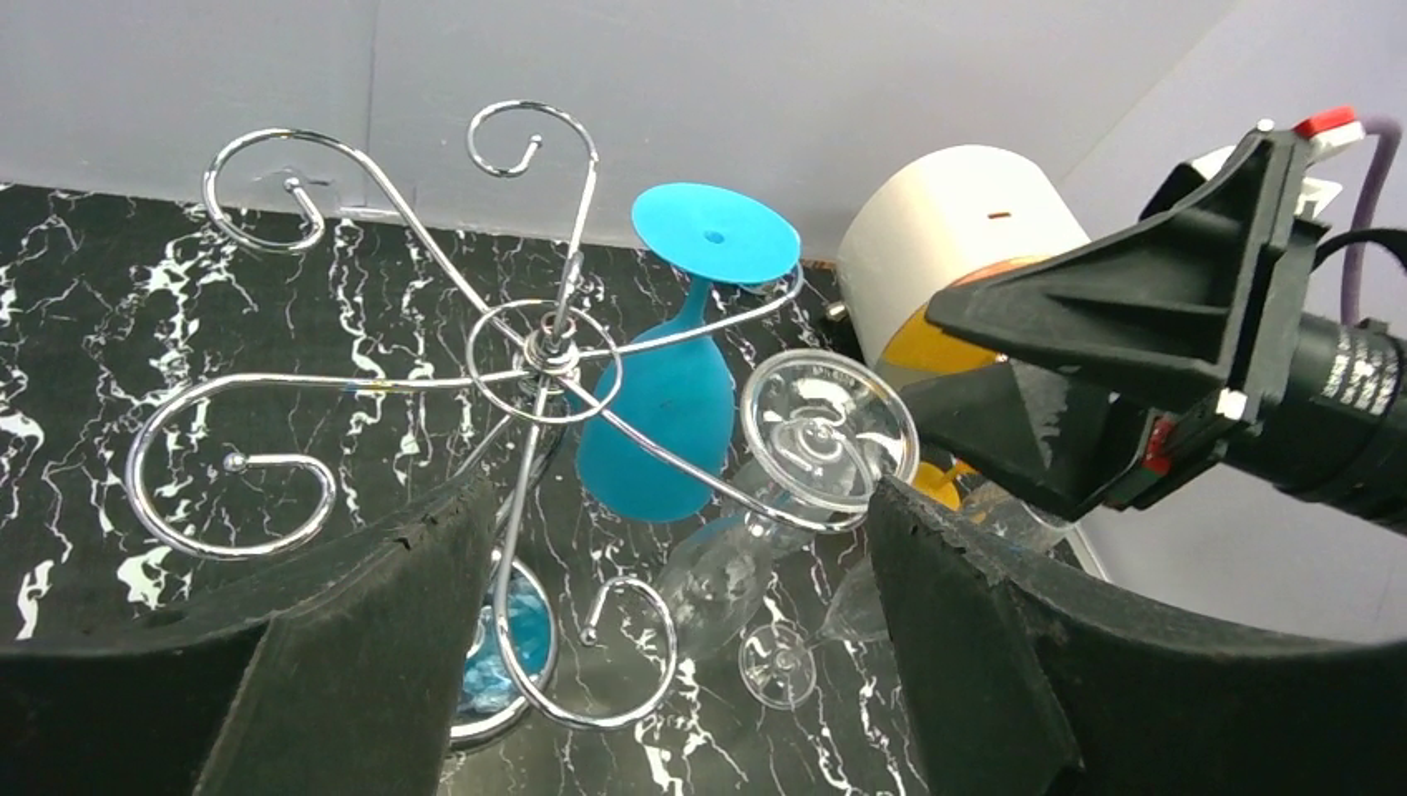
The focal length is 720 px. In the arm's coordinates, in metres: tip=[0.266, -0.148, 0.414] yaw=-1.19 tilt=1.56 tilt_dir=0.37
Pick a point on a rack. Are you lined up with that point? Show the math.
Rack: pixel (548, 352)
Going straight down, the gripper lands: below the picture
Gap right in the picture: about -0.023 m
Gap up in the picture: about 0.091 m
Picture right, in the arm's axes = (cos(yaw), sin(yaw)) = (cos(-1.19), sin(-1.19)) = (0.372, -0.928)
Picture up, in the arm's axes = (-sin(yaw), cos(yaw)) = (0.928, 0.372)
Move = gap right * picture right + gap up * picture up = -0.023 * (0.372, -0.928) + 0.091 * (0.928, 0.372) = (0.076, 0.055) m
Target = tip + move = (0.266, -0.148) + (0.076, 0.055) = (0.342, -0.093) m
Distance to move = sqrt(0.076^2 + 0.055^2) = 0.094 m
Lined up (within 0.02 m)? 0.094 >= 0.02, so no
